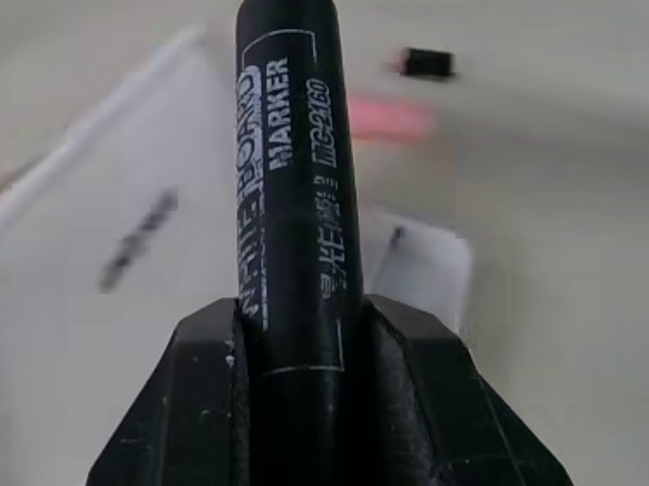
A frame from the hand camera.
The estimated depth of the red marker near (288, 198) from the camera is 0.10 m.
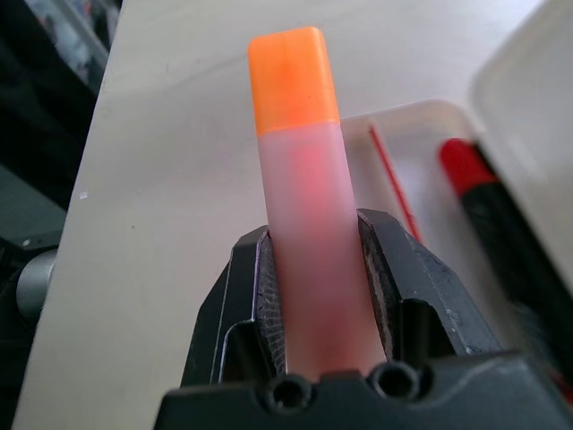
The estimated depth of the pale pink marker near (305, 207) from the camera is 0.09 m.
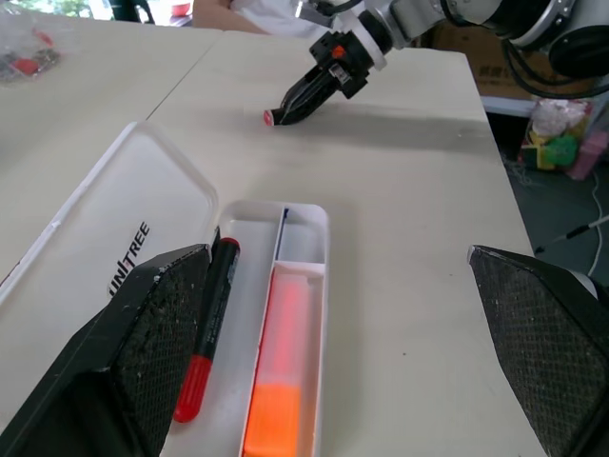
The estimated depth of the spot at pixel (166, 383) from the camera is 0.07 m.
